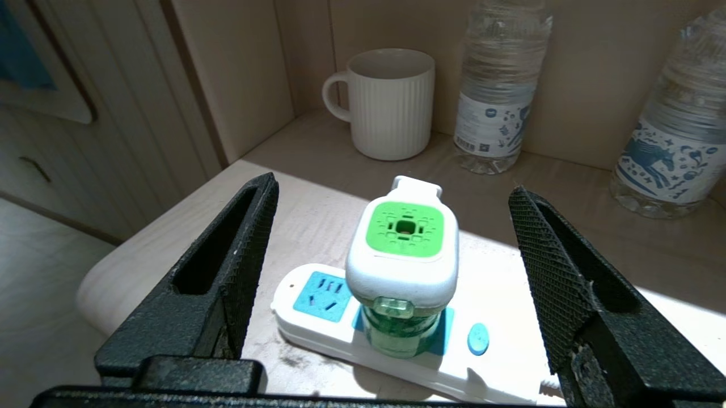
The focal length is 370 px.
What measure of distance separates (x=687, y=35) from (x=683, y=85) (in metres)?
0.03

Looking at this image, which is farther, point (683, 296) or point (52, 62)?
point (52, 62)

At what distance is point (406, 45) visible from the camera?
409 millimetres

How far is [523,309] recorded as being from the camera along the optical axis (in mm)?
256

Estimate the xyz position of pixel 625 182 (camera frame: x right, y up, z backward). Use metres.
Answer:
(0.234, 0.019, -0.322)

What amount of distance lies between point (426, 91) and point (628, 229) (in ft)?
0.72

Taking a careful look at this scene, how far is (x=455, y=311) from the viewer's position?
22.4 centimetres

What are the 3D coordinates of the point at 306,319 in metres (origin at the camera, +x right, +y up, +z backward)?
(-0.035, -0.071, -0.225)

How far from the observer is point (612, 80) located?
328 millimetres

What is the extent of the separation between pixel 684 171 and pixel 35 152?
60.86 inches

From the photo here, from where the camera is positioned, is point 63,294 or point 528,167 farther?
point 63,294

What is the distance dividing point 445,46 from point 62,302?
4.622 ft

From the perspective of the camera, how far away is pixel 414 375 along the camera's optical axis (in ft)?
0.68

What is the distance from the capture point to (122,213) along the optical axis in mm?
1120

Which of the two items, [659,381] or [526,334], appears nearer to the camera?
[659,381]

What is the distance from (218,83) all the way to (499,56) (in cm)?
26.6

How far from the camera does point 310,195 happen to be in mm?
368

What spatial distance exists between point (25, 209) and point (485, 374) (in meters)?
2.10

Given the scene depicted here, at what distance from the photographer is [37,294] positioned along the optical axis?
3.950 ft

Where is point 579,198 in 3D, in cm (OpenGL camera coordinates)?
(20.8, 0.6, -34.7)

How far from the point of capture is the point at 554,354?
0.09 m

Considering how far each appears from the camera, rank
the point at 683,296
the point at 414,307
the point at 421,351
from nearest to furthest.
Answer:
the point at 414,307 < the point at 421,351 < the point at 683,296

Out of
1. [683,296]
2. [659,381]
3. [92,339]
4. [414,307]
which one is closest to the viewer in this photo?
[659,381]
